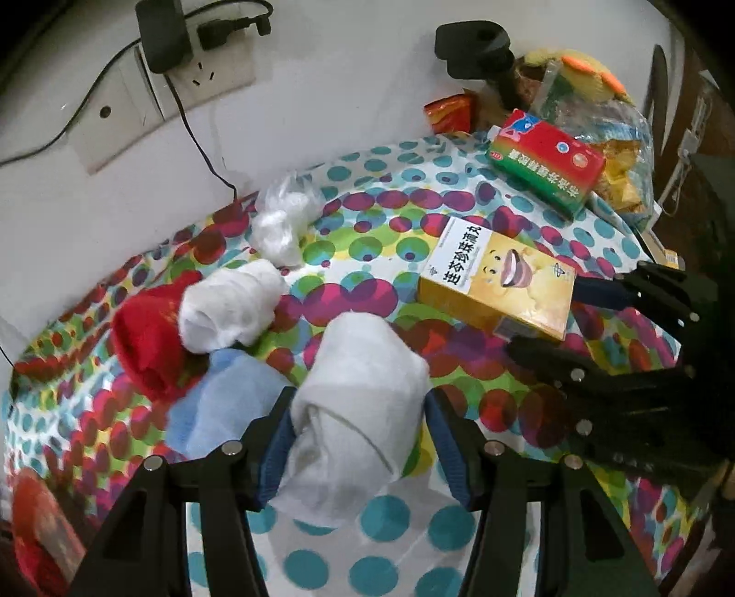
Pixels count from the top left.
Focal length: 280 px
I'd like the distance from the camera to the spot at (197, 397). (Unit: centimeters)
11.8 centimeters
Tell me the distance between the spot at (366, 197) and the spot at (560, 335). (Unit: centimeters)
18.7 centimeters
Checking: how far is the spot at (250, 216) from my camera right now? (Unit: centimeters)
22.8 centimeters
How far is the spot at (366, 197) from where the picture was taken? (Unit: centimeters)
23.0 centimeters
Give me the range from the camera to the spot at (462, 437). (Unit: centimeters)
7.9 centimeters
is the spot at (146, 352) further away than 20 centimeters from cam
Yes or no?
no
